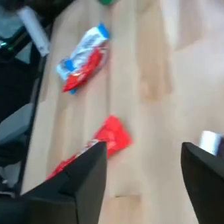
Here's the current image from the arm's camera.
In the wrist view, the vertical jog that puts the tool tip in line with the blue bar @ x=82, y=59 is 2.4 cm up.
Compared with the fingertips, the blue bar @ x=82, y=59 sits off to the side by 8.1 cm left.
The blue bar @ x=82, y=59 lies ahead of the gripper tips, along the gripper axis, by 24.0 cm.
